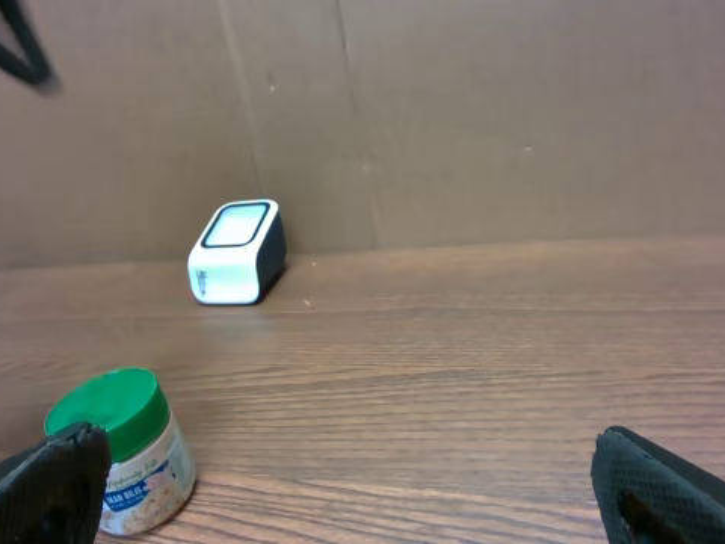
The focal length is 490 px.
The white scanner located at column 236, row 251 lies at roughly 22 inches from the camera.
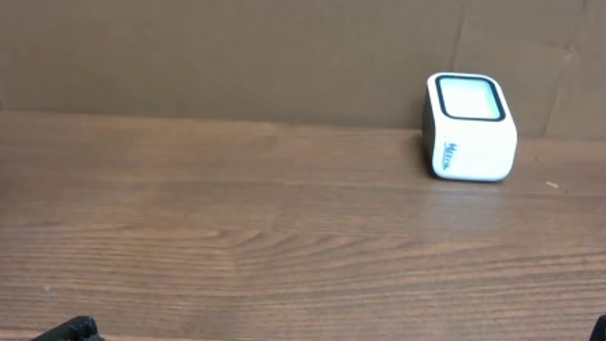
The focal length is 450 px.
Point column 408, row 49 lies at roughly 23 inches from the camera.
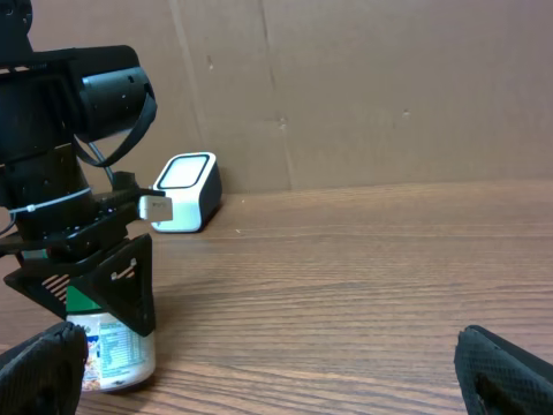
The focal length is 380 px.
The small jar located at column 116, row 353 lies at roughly 11 inches from the camera.
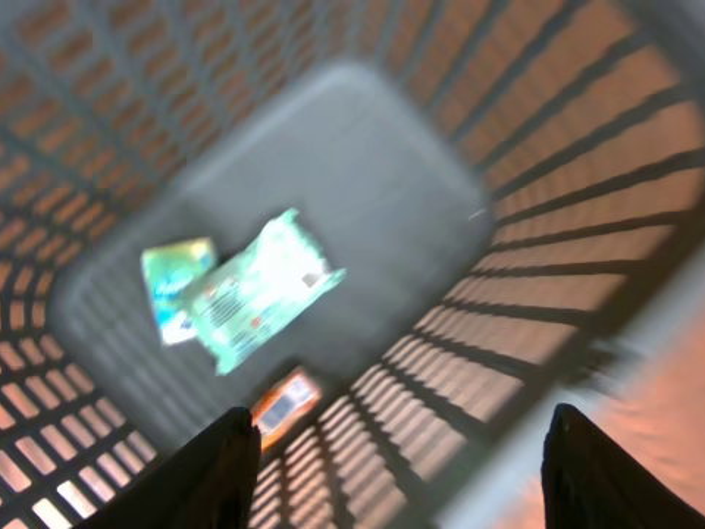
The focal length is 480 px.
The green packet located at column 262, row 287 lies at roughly 15 inches from the camera.
